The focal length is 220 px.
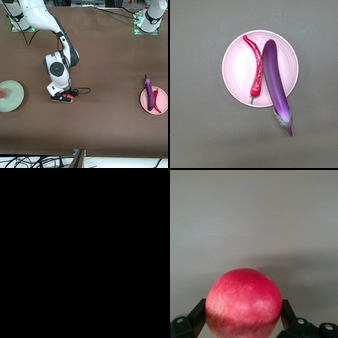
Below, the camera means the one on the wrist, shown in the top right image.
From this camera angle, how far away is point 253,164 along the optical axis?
598 mm

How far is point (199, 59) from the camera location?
603 millimetres

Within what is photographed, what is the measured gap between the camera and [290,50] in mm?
569

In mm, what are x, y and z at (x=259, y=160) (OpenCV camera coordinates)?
(17, 214, 597)

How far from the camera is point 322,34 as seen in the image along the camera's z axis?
0.586 meters

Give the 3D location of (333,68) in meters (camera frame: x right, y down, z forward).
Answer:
(0.213, -0.041, 0.586)

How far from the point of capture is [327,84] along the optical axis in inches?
23.10

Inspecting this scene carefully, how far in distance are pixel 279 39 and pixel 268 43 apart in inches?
1.29

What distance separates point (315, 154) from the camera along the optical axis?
589 mm

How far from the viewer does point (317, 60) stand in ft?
1.928

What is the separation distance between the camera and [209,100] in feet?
1.978

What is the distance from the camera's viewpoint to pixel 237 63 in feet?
1.932

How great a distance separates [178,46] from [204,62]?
82 millimetres

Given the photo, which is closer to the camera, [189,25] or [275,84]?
[275,84]

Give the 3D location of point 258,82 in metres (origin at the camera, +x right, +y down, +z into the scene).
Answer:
(0.011, -0.004, 0.578)

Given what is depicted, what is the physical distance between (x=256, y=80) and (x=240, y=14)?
7.04 inches

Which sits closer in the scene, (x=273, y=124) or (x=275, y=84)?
(x=275, y=84)

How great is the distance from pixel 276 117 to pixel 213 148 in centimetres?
19.5

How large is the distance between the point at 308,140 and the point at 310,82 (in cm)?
16.0

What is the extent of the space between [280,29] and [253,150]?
0.333 meters

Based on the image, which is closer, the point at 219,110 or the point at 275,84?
the point at 275,84
